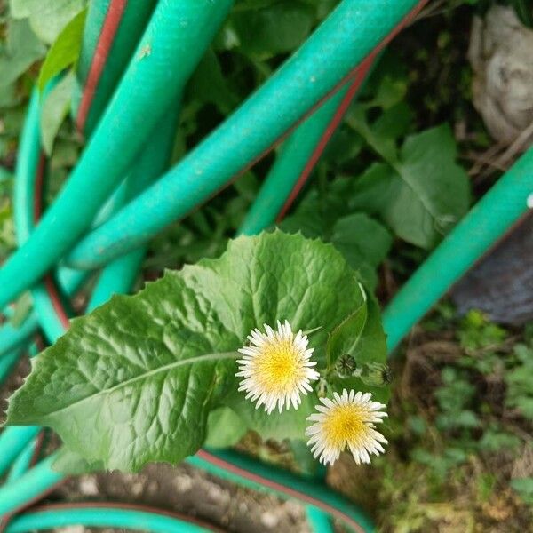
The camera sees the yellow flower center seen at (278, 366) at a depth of 0.255 metres.
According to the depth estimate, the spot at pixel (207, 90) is 0.351 metres from the camera.
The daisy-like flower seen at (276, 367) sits 0.255 metres from the camera.
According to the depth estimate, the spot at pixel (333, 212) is 0.382 metres from the camera.
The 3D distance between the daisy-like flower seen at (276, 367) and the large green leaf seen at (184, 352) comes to 0.034 metres.
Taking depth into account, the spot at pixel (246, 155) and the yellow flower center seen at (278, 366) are 0.068 metres apart.
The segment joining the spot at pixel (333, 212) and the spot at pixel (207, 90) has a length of 0.072 metres.
